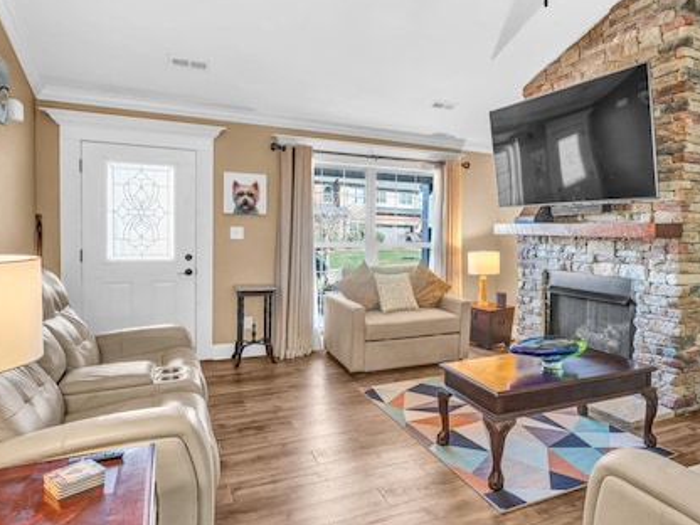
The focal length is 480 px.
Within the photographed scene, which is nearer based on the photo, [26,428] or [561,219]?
[26,428]

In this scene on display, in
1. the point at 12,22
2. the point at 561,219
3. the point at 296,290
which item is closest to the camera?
the point at 12,22

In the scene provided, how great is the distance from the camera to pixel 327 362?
4.73m

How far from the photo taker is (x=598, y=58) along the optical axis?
11.9 feet

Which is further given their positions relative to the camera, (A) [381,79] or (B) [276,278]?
(B) [276,278]

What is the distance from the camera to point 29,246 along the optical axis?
158 inches

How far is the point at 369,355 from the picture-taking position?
4233mm

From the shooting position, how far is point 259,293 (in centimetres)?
478

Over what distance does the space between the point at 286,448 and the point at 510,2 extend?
132 inches

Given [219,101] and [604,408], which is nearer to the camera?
[604,408]

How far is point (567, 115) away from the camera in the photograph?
3.56 meters

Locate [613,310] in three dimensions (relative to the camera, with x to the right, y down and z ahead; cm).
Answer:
(213, 39, 365)

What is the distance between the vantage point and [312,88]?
168 inches

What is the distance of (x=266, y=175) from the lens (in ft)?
16.1

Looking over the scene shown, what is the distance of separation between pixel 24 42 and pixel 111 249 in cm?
171

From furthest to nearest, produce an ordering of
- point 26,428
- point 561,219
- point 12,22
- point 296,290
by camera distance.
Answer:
1. point 296,290
2. point 561,219
3. point 12,22
4. point 26,428

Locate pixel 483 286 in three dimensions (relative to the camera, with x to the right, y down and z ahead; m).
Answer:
(1.50, 0.27, 5.21)

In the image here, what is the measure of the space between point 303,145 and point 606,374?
3522 mm

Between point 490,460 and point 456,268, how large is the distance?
10.5 feet

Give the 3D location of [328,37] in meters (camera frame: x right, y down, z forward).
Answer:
(-0.14, -1.69, 3.61)

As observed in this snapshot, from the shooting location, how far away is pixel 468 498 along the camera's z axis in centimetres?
228

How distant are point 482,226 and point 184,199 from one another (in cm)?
338

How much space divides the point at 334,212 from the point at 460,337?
6.27 feet
